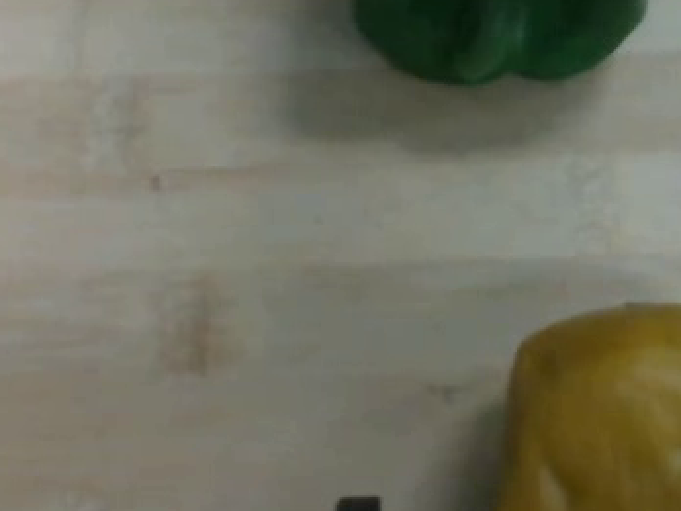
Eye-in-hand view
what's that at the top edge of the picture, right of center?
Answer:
it looks like a green bell pepper, partly cut off by the edge.
How far from the camera would you say the point at (640, 508) is (metres)? Number only.
Answer:
0.193
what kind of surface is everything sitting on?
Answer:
it's a pale, light wood-grain surface.
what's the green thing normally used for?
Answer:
it's normally used as food, eaten raw or cooked in meals.
How much distance separates the camera from the spot at (108, 222) (metres)? Number only.
Answer:
0.277
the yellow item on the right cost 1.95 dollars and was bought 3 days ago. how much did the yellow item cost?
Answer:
it cost 1.95 dollars.
